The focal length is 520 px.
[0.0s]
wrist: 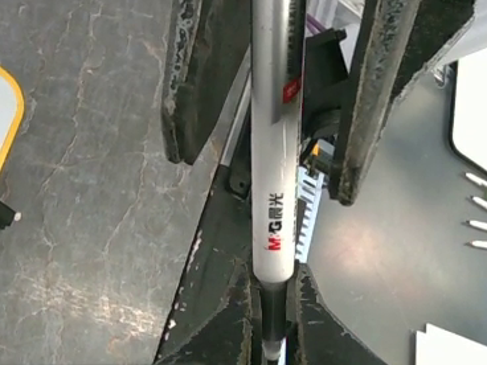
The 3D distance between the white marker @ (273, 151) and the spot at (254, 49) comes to 2.1 cm.
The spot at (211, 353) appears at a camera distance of 8.2 cm.
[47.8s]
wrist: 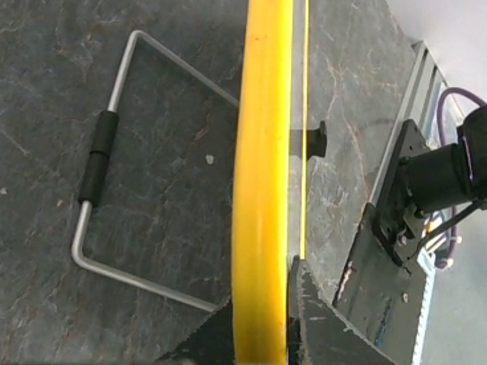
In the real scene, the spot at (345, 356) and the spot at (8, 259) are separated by 19.2 cm, point to point.
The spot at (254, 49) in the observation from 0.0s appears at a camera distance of 10.0 cm.
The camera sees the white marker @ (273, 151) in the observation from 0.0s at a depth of 10.8 cm.
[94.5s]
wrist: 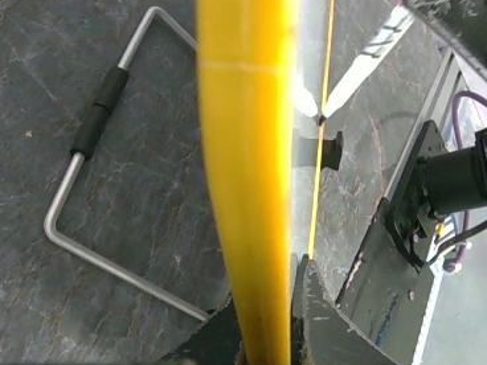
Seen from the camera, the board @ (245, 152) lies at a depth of 6.2 cm.
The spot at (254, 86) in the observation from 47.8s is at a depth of 6.8 cm.
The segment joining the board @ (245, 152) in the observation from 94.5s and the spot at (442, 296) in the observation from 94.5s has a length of 53.4 cm.
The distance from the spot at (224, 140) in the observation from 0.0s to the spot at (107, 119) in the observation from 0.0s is 12.6 cm.
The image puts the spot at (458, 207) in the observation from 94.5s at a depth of 51.0 cm.
